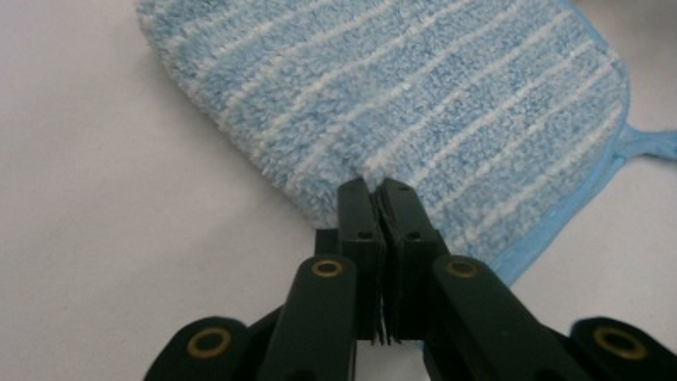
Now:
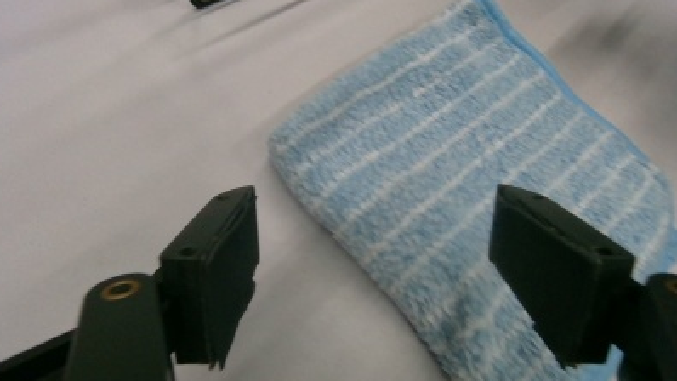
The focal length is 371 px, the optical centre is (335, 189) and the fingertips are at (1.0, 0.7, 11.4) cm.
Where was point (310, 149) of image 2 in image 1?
[185, 20]
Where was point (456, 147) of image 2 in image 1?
[373, 22]
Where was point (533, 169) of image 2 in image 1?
[466, 50]
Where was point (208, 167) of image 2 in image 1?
[75, 52]
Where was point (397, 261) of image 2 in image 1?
[289, 151]
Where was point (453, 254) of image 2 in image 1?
[350, 139]
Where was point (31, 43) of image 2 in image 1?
out of view
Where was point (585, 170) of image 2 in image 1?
[530, 55]
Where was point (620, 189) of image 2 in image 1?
[567, 77]
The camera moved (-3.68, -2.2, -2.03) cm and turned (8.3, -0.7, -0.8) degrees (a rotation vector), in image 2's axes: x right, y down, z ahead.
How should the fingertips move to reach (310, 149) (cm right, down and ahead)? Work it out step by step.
Same point in image 1: (185, 20)
Lens distortion: small
Without the rotation = (185, 20) rotated by (-8.3, 0.7, 0.8) degrees = (200, 80)
Parallax in x = 200 - 310 = -110 px
Pixels from centre = 200 - 335 = -135 px
Depth = (focal length * move right - pixels from centre * move ahead) / parallax = (371 * (-3.68) - (-135) * (-2.03)) / (-110) = (-1365.28 - 274.05) / (-110) = -1639.33 / (-110) = 14.9 cm
Right of the camera = (x - centre x) * depth / focal length = (310 - 335) * 14.9 / 371 = -1.0 cm
Down from the camera = (y - centre y) * depth / focal length = (149 - 189) * 14.9 / 371 = -1.6 cm
Offset = (right, down, depth) - fingertips = (-1.0, -1.6, 14.9) - (1.0, 0.7, 11.4) = (-2.0, -2.3, 3.5) cm
Would the fingertips close on that exact spot? no
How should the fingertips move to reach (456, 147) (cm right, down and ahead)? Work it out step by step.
Same point in image 1: (373, 22)
Lens distortion: small
Without the rotation = (373, 22) rotated by (-8.3, 0.7, 0.8) degrees = (377, 83)
Parallax in x = 377 - 456 = -79 px
Pixels from centre = 377 - 335 = 42 px
Depth = (focal length * move right - pixels from centre * move ahead) / parallax = (371 * (-3.68) - 42 * (-2.03)) / (-79) = (-1365.28 - (-85.26)) / (-79) = -1280.02 / (-79) = 16.2 cm
Right of the camera = (x - centre x) * depth / focal length = (456 - 335) * 16.2 / 371 = 5.3 cm
Down from the camera = (y - centre y) * depth / focal length = (147 - 189) * 16.2 / 371 = -1.8 cm
Offset = (right, down, depth) - fingertips = (5.3, -1.8, 16.2) - (1.0, 0.7, 11.4) = (4.3, -2.5, 4.8) cm
Would the fingertips close on that exact spot? no
